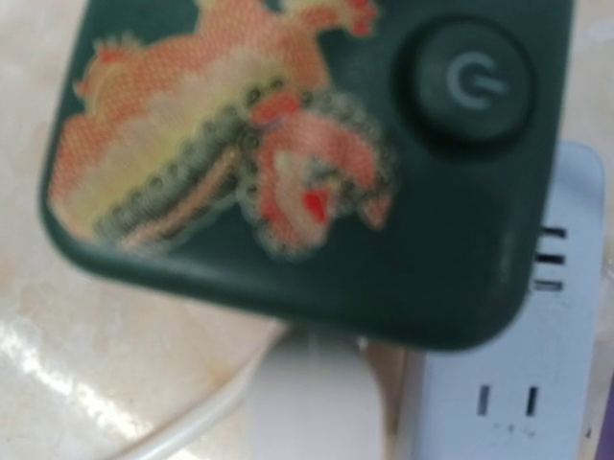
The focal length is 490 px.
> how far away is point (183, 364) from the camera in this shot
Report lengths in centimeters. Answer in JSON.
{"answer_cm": 14.0}
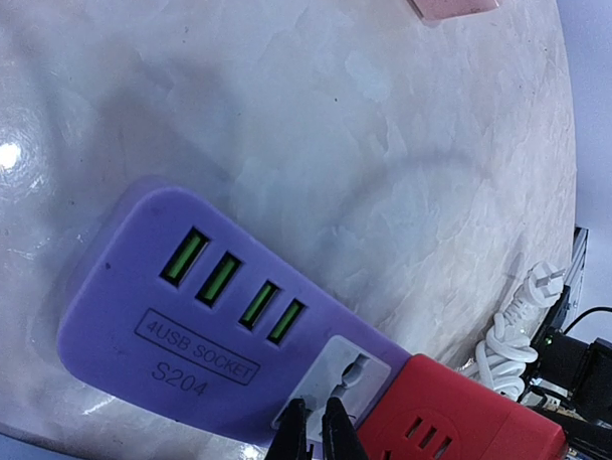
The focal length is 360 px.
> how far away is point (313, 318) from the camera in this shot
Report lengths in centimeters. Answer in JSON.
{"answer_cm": 8.9}
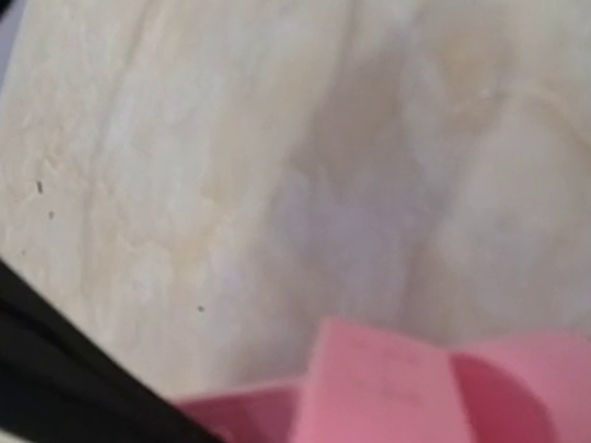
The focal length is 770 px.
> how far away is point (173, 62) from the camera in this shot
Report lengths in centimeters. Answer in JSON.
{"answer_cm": 26.6}
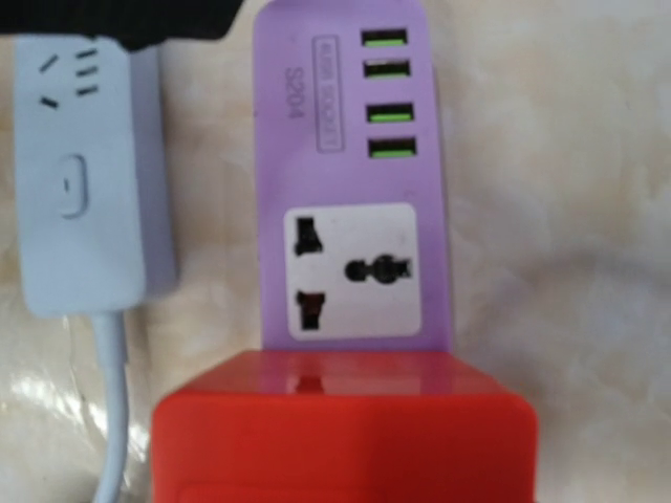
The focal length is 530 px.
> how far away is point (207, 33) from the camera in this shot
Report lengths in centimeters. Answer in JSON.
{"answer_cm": 9.1}
